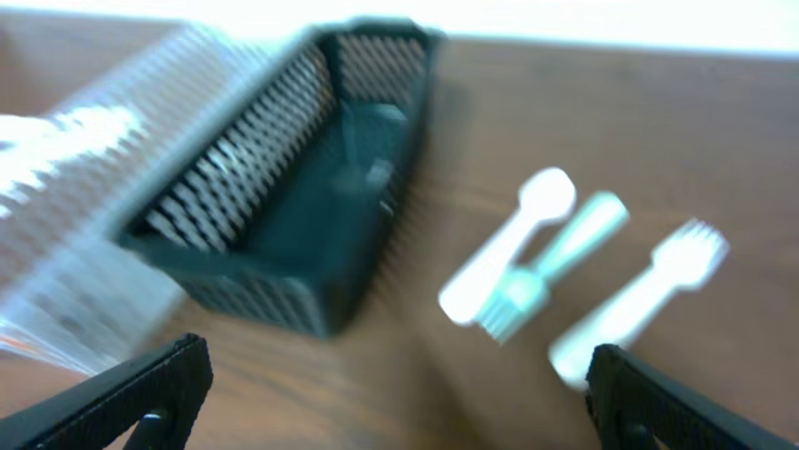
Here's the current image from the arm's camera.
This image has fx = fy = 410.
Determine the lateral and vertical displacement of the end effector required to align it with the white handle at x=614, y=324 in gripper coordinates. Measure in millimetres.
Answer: 134 millimetres to the right, 89 millimetres down.
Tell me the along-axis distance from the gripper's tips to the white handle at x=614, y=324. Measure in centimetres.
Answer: 13.0 centimetres.
